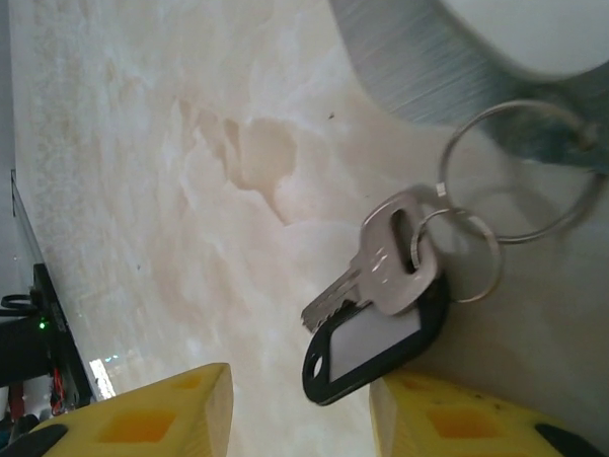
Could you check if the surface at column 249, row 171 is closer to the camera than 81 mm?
No.
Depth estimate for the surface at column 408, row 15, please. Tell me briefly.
Approximately 84 mm.
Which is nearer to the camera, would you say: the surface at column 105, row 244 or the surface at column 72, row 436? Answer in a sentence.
The surface at column 72, row 436 is closest.
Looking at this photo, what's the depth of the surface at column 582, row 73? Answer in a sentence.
The depth is 63 mm.
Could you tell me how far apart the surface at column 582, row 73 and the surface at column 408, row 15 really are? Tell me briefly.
Straight line: 37 mm.
